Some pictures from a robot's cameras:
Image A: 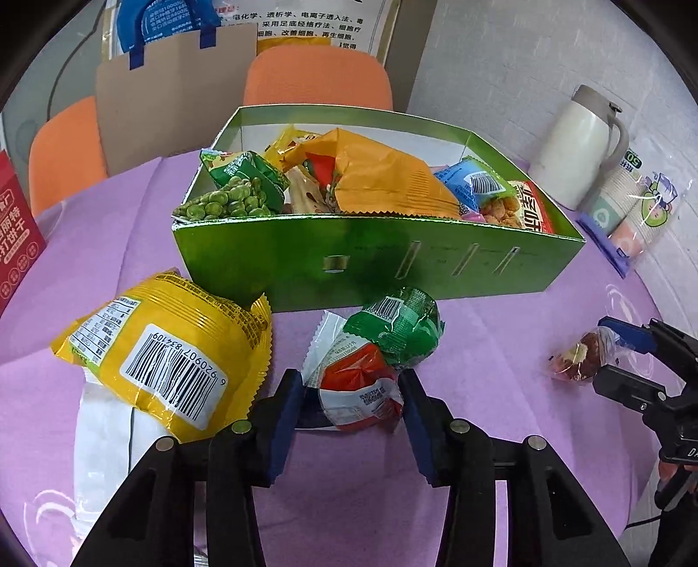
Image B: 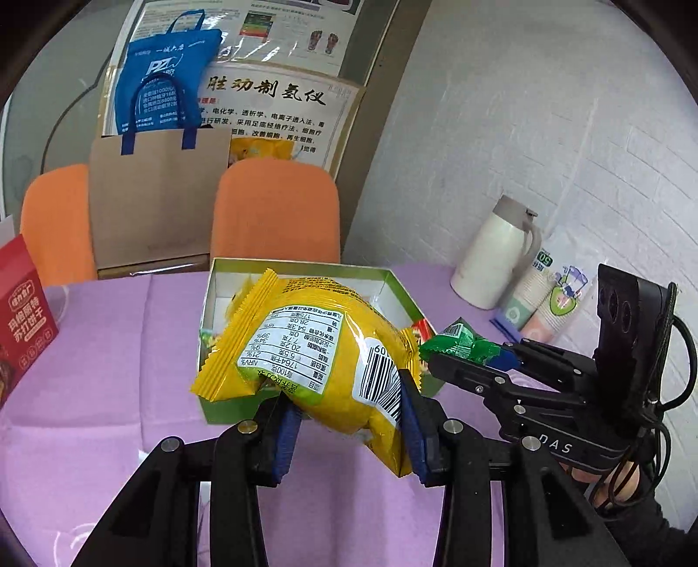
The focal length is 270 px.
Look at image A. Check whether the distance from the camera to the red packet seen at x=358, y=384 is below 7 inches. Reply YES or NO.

YES

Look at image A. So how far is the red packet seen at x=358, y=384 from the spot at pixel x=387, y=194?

Best guess: 3.0 inches.

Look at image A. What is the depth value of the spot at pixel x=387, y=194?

About 4.0 inches.

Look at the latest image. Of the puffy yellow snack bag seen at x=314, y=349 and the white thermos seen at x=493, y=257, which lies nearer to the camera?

I'd say the puffy yellow snack bag.

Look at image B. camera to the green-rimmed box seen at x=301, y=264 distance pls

That's 14.9 inches.

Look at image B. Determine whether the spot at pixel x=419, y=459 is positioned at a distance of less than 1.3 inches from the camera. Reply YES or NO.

NO

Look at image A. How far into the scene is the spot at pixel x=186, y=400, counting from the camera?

That's 3.1 inches.

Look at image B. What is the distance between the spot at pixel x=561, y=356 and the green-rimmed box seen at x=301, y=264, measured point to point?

My estimate is 13.3 inches.

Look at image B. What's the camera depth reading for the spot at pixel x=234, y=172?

22.0 inches, roughly.

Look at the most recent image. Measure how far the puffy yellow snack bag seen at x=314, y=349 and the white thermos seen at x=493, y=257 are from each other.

Close to 21.1 inches.

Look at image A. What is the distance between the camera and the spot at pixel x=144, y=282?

That's 4.0 inches.

